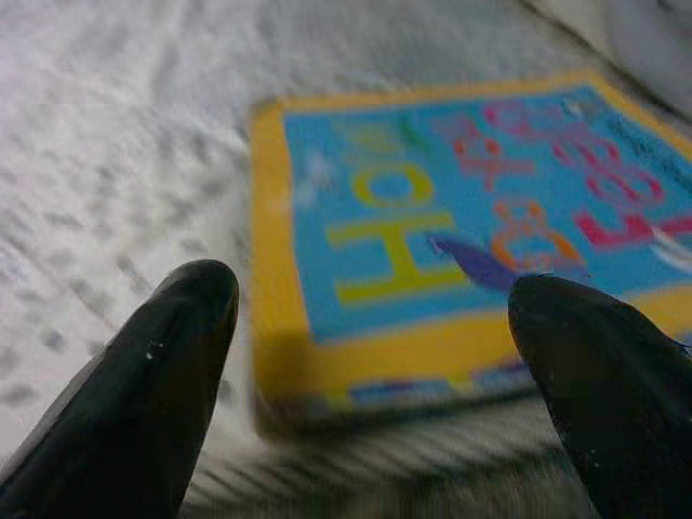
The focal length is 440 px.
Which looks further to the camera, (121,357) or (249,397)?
(249,397)

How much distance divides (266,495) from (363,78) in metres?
0.22

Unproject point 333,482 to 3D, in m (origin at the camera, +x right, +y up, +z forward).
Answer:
(-0.004, -0.056, 0.111)

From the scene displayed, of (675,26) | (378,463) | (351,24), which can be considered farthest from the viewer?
(351,24)

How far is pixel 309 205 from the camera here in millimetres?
166

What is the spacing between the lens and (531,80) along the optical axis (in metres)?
0.24

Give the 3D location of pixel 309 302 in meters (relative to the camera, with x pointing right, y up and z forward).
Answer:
(-0.012, -0.013, 0.134)

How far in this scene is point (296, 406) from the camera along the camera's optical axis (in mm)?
111

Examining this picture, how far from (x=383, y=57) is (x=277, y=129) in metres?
0.10

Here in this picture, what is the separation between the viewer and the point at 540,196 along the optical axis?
168 millimetres

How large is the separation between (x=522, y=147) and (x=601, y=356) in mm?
145

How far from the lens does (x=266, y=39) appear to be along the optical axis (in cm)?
30.4

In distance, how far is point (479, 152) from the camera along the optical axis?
190 mm

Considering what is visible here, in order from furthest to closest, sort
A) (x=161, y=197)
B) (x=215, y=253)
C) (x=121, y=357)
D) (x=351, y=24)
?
(x=351, y=24) → (x=161, y=197) → (x=215, y=253) → (x=121, y=357)

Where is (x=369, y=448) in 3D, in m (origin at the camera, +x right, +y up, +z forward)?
(0.005, -0.048, 0.113)

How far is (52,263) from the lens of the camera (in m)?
0.16

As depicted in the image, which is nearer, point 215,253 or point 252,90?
point 215,253

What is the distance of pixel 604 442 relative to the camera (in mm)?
70

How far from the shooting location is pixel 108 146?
0.697 ft

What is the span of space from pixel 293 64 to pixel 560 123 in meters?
0.16

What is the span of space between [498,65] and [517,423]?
0.718 feet

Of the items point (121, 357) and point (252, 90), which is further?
point (252, 90)
